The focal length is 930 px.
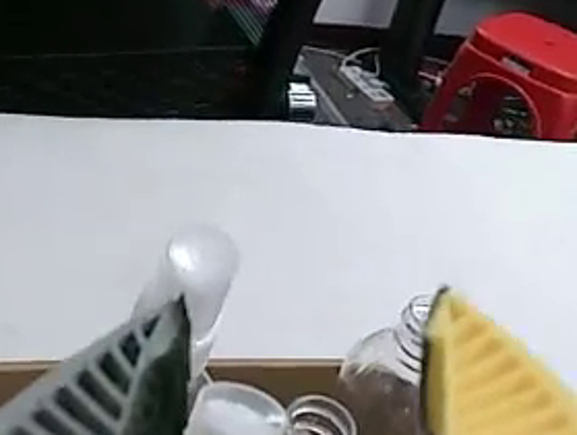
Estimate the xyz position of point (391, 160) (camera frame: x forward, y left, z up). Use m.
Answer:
(0.647, -0.072, 0.039)

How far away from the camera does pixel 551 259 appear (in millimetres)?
592

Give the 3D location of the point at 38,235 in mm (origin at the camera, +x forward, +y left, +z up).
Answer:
(492, 132, -9)

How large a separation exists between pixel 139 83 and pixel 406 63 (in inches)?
74.45

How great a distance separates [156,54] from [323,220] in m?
0.389

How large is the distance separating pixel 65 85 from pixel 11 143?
332 mm

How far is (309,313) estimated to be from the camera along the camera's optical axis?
19.55 inches

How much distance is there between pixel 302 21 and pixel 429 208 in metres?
0.352

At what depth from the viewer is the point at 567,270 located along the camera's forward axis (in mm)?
587

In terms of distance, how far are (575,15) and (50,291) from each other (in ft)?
8.624

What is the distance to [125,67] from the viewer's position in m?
0.889

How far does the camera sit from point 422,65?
273.7 centimetres

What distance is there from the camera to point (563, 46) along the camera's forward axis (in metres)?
2.197

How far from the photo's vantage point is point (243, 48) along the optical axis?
92.4 cm

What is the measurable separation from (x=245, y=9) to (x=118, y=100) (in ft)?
0.504

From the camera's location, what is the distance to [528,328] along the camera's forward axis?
533mm

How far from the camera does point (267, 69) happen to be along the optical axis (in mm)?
932

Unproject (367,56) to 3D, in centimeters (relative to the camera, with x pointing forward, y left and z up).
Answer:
(279.5, -23.8, 48.4)
